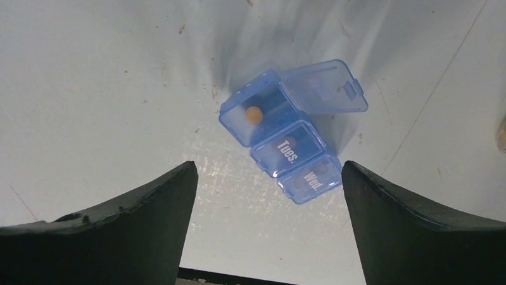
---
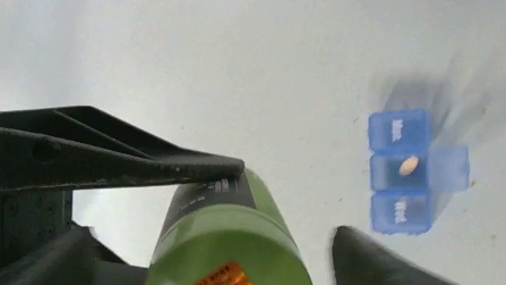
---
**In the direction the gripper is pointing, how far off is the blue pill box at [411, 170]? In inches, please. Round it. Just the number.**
5

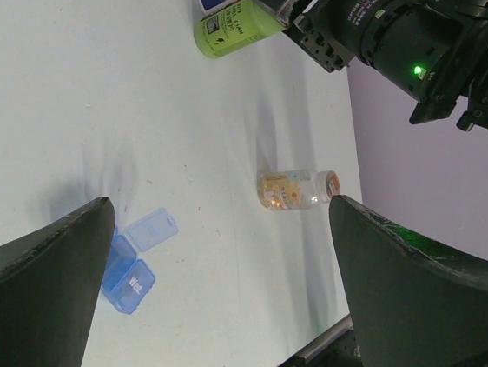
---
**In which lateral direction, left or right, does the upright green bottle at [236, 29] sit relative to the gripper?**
right

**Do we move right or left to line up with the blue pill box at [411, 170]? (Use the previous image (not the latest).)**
right

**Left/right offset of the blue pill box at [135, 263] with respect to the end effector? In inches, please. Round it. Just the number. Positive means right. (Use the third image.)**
-3

